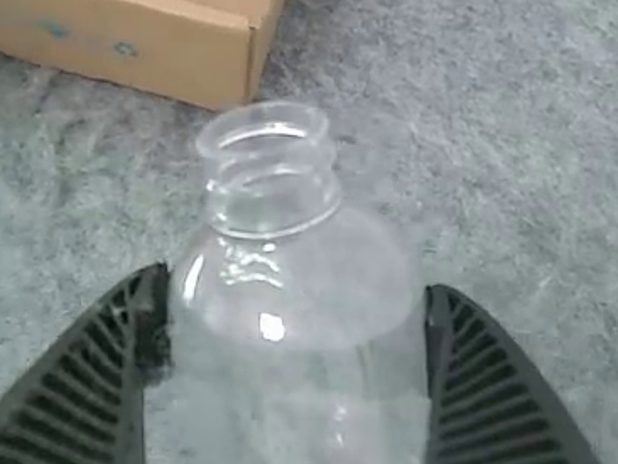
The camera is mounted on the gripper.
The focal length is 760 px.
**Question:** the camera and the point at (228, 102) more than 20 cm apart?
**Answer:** yes

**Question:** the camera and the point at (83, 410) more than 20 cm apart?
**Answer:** no

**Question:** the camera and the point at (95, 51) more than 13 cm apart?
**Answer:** yes

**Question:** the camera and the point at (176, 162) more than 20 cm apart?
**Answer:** yes

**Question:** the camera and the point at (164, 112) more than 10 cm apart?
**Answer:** yes

